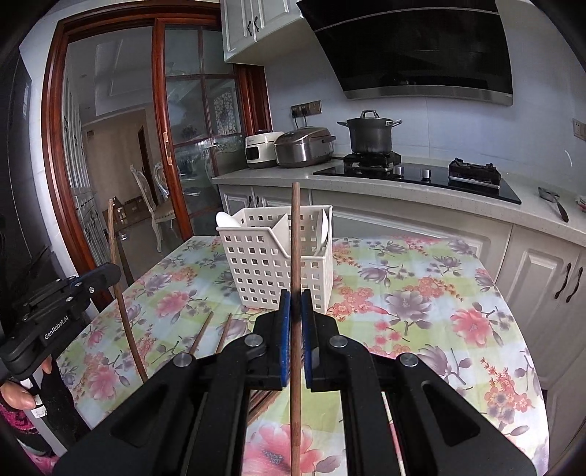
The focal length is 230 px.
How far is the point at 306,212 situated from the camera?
33.9cm

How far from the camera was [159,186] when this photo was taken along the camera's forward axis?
9.836 feet

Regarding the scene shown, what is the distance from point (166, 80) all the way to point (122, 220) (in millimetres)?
4692

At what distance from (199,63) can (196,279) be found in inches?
63.32

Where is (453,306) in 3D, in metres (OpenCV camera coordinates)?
(0.259, 0.105, 0.291)

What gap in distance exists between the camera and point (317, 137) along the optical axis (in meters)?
1.120

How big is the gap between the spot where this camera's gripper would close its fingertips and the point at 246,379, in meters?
0.071

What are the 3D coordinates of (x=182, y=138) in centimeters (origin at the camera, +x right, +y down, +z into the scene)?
(-75.6, -70.0, 127.2)

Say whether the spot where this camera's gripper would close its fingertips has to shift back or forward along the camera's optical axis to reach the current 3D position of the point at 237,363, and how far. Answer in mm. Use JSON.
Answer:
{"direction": "back", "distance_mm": 65}

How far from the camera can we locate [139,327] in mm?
327

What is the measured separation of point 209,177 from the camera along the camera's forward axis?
1.523m

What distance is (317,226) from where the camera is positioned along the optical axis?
337 mm

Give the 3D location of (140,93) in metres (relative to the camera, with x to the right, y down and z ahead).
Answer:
(-3.179, -3.074, 3.069)

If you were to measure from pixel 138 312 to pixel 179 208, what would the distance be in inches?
44.39

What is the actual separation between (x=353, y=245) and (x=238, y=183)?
863 millimetres

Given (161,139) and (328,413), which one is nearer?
(328,413)

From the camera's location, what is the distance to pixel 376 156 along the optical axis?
0.848 metres

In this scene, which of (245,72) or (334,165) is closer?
(334,165)

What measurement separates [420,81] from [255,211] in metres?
1.013

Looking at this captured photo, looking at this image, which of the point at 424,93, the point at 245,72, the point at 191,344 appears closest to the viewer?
the point at 191,344

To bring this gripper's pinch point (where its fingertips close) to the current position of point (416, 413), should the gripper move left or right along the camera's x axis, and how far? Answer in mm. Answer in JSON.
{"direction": "right", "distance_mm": 32}

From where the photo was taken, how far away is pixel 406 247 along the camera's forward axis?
0.478 meters

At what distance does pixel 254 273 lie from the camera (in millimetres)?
321

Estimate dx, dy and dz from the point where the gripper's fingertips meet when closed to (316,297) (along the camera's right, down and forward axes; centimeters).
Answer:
(3.1, 4.2, 18.3)

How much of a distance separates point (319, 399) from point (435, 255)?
0.388 m

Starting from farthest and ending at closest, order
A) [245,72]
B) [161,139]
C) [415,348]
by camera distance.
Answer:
[245,72] → [161,139] → [415,348]

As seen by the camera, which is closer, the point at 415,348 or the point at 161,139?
the point at 415,348
